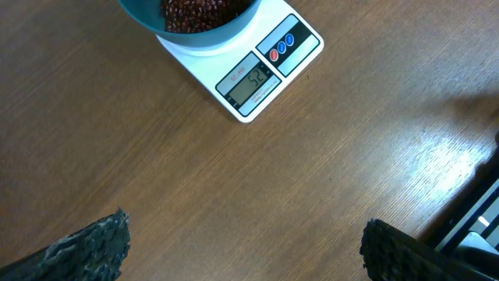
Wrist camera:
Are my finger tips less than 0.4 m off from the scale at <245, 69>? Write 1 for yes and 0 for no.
1
